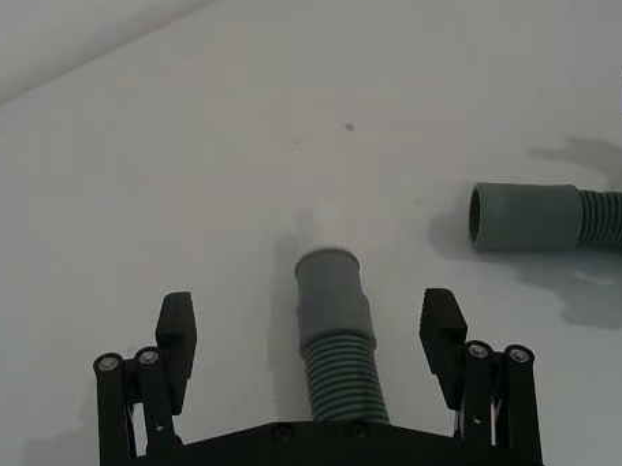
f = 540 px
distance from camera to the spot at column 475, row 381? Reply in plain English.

The spot at column 475, row 381 has a depth from the camera of 13.3 centimeters.

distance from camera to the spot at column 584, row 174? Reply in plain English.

The spot at column 584, row 174 has a depth from the camera of 27.3 centimeters.

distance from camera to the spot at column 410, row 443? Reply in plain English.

The spot at column 410, row 443 has a depth from the camera of 10.9 centimeters.

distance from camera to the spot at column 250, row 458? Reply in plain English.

The spot at column 250, row 458 has a depth from the camera of 10.4 centimeters.

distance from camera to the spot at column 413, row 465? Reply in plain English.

The spot at column 413, row 465 has a depth from the camera of 10.4 centimeters.

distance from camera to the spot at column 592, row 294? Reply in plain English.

The spot at column 592, row 294 has a depth from the camera of 22.2 centimeters.

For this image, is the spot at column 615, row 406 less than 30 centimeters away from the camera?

Yes

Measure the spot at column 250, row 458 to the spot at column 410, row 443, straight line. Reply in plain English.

The real-world distance between the spot at column 250, row 458 and the spot at column 410, row 443 is approximately 3.2 centimeters.

